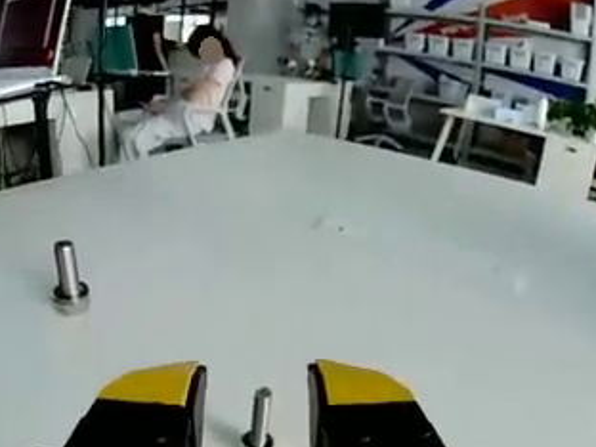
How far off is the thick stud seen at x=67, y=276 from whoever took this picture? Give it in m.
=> About 0.303 m from the camera.
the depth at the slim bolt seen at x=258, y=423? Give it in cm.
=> About 20.6 cm.
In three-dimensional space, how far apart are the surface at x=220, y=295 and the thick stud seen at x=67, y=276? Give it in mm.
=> It comes to 144 mm.
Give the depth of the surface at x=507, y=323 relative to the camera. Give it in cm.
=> 37.0 cm.
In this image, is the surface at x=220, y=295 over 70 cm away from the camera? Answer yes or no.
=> no
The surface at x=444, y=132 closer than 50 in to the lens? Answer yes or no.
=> no
